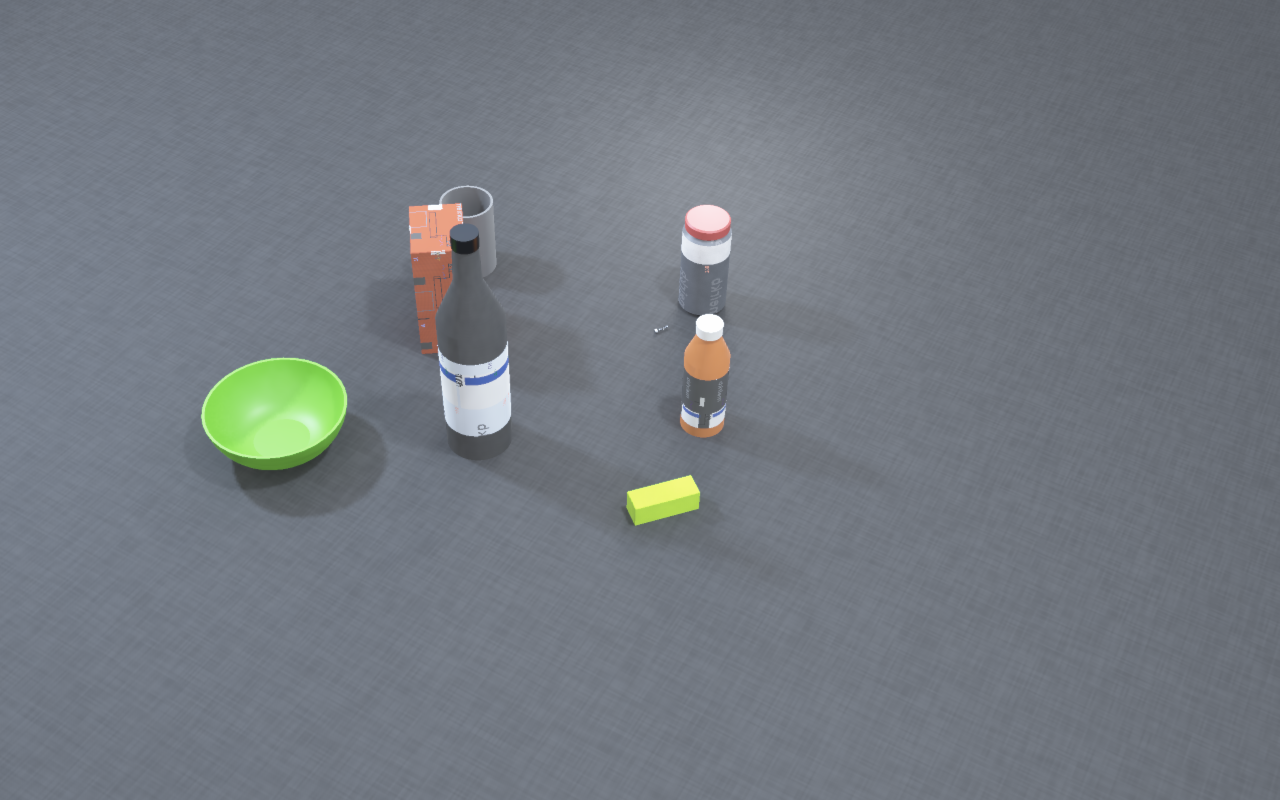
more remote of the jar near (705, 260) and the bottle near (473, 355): jar
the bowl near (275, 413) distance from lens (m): 1.67
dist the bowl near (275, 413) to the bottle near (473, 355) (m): 0.30
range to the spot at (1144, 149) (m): 2.11
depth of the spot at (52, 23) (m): 2.29
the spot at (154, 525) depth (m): 1.55
